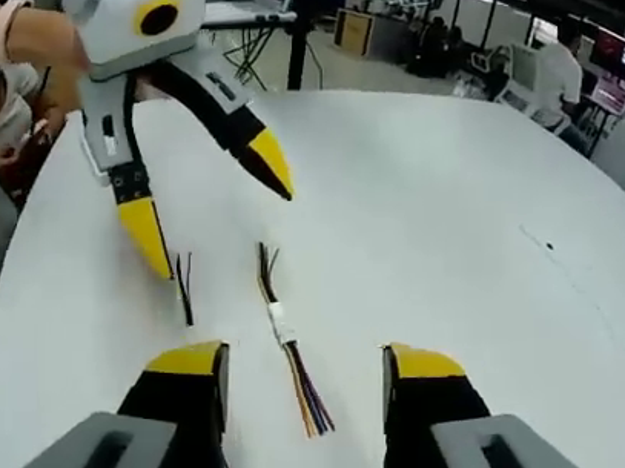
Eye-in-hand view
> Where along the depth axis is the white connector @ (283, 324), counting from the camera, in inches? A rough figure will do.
9 in.
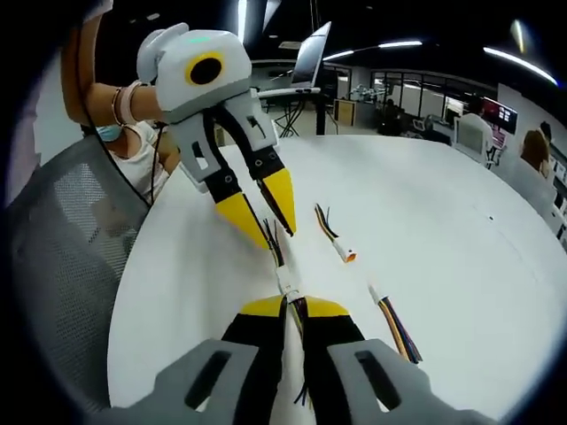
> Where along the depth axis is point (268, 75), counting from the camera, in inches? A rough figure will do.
164 in.
